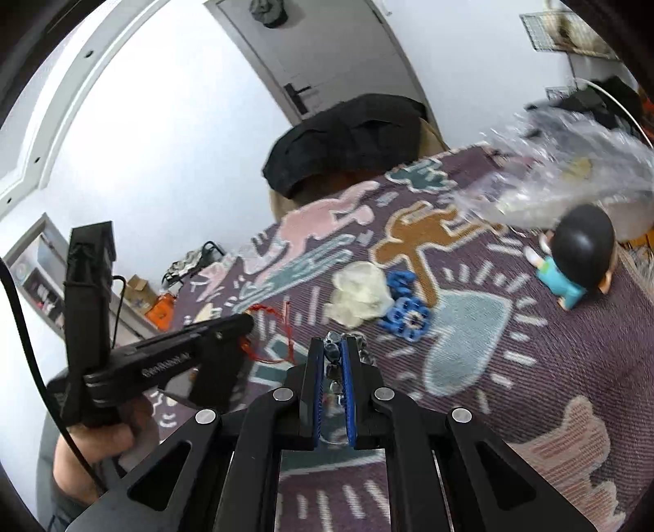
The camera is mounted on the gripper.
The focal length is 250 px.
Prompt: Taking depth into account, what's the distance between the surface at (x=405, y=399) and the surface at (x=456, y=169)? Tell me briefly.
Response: Straight-line distance, the surface at (x=405, y=399) to the surface at (x=456, y=169): 16.2 in.

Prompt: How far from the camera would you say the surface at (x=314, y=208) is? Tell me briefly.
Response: The range from the camera to the surface at (x=314, y=208) is 18.5 in.

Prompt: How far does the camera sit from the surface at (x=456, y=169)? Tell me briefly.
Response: The estimated depth of the surface at (x=456, y=169) from the camera is 14.1 in.

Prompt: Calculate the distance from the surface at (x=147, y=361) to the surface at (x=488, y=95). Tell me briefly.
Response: The surface at (x=488, y=95) lies at a distance from the surface at (x=147, y=361) of about 48.9 in.

